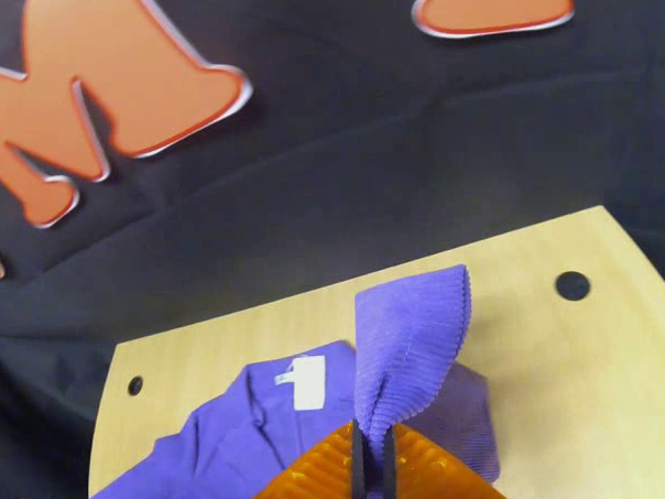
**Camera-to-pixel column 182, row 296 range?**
The distance from the camera to pixel column 182, row 296 is 56.9 centimetres.

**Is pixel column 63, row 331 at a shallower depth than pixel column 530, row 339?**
No

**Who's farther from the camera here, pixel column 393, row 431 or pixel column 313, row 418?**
Of pixel column 393, row 431 and pixel column 313, row 418, the camera is farther from pixel column 313, row 418.

